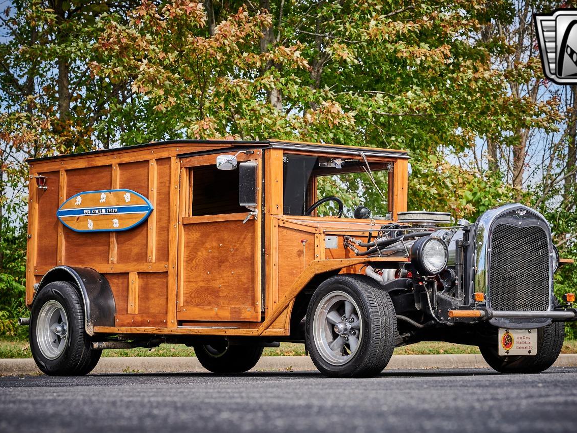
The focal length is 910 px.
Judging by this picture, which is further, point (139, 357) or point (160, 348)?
point (160, 348)

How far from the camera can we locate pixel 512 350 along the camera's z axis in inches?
323

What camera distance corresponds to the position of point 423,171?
51.5ft

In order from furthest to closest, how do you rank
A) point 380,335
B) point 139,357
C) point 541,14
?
point 541,14 > point 139,357 > point 380,335

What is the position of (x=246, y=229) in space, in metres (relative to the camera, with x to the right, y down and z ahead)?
(-0.43, 0.14, 9.32)

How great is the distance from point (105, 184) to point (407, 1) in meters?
8.24

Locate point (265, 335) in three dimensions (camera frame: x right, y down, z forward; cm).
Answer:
(-22, 116, 893)

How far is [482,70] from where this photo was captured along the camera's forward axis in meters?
16.9

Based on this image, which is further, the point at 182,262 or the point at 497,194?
the point at 497,194

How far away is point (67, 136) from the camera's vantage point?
55.8 ft

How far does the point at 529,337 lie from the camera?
835cm

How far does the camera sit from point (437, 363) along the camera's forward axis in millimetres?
11940

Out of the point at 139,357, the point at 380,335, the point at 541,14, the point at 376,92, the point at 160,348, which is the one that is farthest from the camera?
the point at 541,14

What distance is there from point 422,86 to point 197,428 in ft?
44.5

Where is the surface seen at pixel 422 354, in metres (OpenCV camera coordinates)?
(1.87, 1.92, 12.71)

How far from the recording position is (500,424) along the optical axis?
390 cm

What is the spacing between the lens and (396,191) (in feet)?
33.5

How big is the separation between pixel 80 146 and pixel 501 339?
36.0ft

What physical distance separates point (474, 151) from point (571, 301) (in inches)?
630

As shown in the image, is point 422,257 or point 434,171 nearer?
point 422,257

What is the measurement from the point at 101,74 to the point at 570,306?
9112 mm

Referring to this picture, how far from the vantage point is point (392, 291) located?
8.56m

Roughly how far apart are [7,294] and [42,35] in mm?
5073
